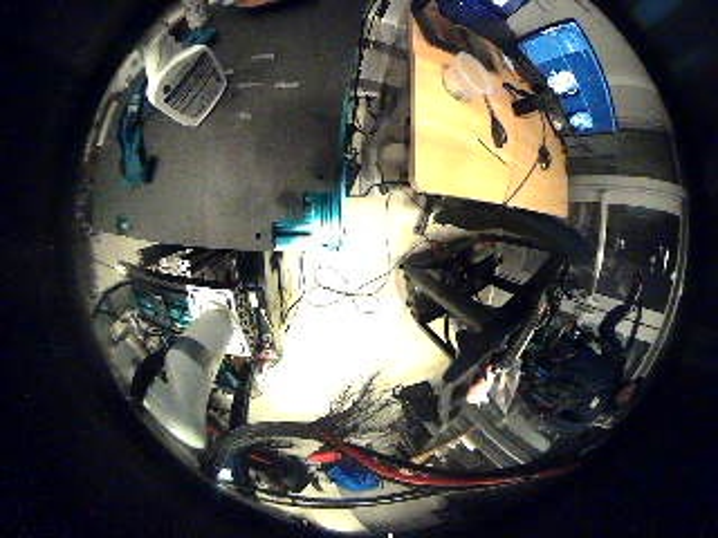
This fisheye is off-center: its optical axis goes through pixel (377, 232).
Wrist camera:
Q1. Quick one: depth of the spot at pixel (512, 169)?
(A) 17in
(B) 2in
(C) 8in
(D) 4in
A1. A

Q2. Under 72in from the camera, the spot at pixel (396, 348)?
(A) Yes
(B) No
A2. A

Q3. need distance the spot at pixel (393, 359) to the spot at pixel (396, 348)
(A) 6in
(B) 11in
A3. A

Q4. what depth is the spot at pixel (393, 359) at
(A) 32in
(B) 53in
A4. B

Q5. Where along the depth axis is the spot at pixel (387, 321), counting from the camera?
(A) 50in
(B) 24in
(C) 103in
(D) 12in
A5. A

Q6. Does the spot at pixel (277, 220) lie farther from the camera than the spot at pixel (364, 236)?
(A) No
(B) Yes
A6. A

